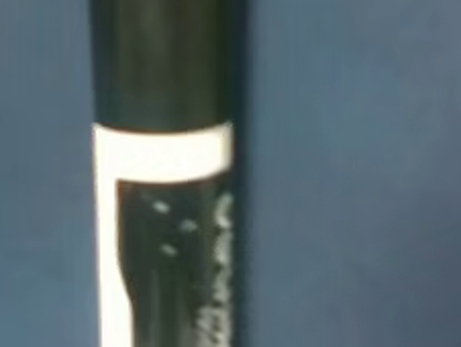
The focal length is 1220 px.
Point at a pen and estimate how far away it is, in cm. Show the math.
Position in the image: (164, 229)
Opposite edges: (98, 245), (233, 245)
Size in the image = 233 - 98 = 135 px
True size: about 1.5 cm
Distance from the camera = focal length * true size / size in the image = 1220 * 1.5 / 135 = 13.6 cm
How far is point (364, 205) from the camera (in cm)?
14.7
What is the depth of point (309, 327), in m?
0.152
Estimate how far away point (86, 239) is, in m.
0.150
